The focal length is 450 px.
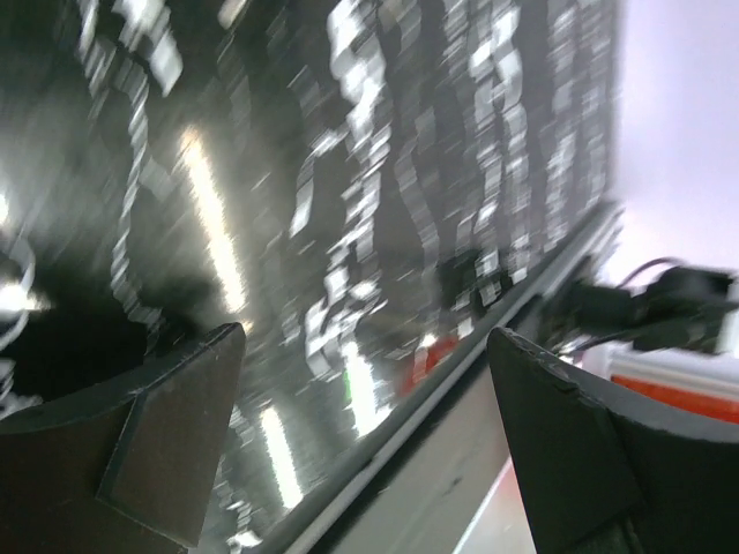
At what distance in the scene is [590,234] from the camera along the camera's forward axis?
0.572 m

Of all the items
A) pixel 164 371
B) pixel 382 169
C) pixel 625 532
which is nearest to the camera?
pixel 625 532

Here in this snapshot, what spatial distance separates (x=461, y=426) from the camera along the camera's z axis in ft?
1.056

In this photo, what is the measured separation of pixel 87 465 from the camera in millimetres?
67

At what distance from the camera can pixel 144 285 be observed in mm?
131

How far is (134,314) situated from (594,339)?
48.2 cm

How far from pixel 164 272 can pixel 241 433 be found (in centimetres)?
6.9

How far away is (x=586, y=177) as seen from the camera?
515 millimetres

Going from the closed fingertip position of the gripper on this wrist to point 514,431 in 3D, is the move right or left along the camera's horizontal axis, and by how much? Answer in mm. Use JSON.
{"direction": "right", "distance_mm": 42}

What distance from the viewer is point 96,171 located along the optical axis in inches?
4.57

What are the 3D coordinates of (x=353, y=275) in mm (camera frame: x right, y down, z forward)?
(-8, -3, 206)

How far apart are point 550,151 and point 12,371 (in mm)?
408

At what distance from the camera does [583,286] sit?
1.632 ft

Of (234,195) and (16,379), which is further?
(234,195)

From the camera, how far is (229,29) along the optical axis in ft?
0.459

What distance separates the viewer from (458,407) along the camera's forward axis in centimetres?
31.6

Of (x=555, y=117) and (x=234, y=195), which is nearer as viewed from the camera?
(x=234, y=195)

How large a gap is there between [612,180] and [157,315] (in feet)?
2.183

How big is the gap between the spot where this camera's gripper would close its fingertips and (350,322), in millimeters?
60

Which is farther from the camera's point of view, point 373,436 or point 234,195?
point 373,436

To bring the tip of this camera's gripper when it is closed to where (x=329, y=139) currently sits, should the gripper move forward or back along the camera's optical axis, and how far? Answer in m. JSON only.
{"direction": "forward", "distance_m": 0.032}

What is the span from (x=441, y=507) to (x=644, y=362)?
0.780 metres

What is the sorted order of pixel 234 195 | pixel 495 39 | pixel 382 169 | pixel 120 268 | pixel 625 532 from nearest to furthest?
pixel 625 532
pixel 120 268
pixel 234 195
pixel 382 169
pixel 495 39

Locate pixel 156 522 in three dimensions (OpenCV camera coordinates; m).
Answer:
(-0.043, 0.049, 0.090)

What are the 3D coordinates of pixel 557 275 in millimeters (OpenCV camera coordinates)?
(200, -6, 482)

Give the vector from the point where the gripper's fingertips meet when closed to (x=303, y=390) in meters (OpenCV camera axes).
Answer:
(-0.027, 0.027, 0.041)

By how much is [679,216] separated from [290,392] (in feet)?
2.397
